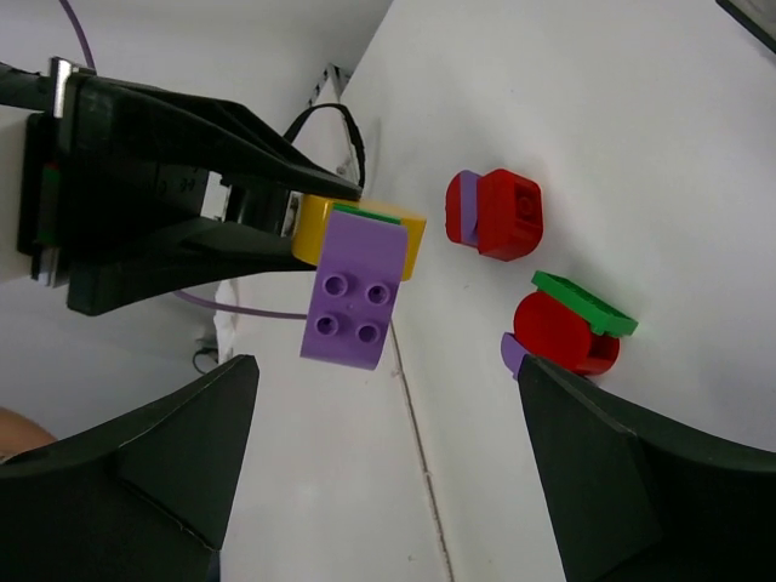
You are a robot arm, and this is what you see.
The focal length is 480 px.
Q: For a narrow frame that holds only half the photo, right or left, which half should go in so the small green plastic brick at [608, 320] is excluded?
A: left
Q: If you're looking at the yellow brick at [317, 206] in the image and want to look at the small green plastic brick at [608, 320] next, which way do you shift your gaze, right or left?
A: right
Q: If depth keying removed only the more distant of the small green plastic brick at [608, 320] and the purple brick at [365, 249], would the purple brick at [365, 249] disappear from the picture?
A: no
